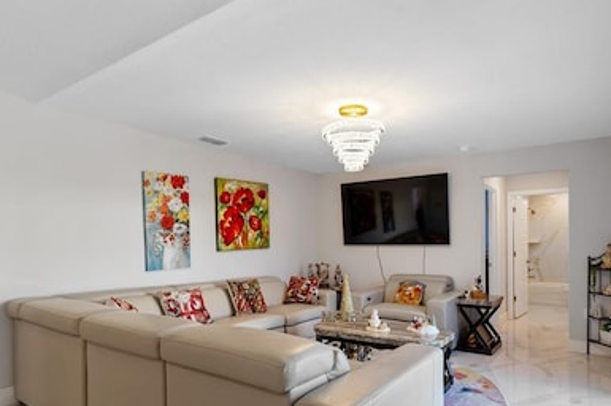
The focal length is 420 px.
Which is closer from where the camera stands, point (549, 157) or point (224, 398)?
point (224, 398)

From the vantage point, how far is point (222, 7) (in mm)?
2246

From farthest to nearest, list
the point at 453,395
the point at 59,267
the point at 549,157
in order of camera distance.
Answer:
1. the point at 549,157
2. the point at 59,267
3. the point at 453,395

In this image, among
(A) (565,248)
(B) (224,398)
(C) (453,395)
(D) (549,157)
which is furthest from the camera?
(A) (565,248)

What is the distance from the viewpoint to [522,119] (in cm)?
372

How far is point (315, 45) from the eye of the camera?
2548 millimetres

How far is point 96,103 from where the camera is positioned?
3741mm

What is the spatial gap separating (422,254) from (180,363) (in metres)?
4.26

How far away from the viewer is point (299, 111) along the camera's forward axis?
370 cm

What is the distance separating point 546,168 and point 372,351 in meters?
2.85

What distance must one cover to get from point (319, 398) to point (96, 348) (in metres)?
1.52

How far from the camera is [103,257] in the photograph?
4028 millimetres

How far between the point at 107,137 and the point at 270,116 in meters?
1.58

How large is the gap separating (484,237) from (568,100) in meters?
2.21

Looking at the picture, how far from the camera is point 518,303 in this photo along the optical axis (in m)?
6.18

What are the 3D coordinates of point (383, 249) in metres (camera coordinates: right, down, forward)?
(1.13, 0.69, 5.85)

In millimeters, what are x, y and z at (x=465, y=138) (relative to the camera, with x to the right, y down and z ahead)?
(1709, -656, 4403)

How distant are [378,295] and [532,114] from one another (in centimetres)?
282

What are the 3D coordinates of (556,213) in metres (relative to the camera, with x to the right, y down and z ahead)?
(5.89, 0.26, 9.35)

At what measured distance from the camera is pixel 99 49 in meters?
2.76

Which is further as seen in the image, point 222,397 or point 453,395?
point 453,395

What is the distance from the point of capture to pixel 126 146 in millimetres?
4321

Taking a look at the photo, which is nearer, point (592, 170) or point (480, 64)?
point (480, 64)
